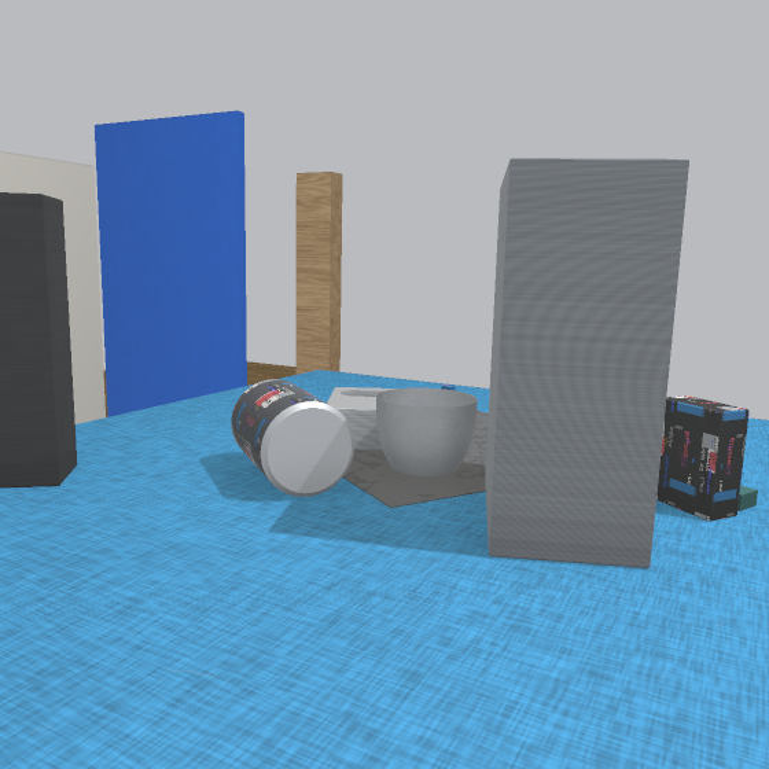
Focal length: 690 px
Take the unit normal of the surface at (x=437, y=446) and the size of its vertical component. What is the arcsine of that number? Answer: About 13°.
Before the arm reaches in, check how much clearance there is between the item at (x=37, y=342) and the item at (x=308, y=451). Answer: About 13.0 centimeters.
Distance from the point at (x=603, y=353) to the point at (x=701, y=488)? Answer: About 17.5 centimeters.
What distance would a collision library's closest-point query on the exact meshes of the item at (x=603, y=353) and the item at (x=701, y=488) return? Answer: About 3.3 centimeters.
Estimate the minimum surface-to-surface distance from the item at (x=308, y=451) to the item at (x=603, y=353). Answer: About 10.3 centimeters.
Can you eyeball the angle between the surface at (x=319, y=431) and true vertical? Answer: About 0°.
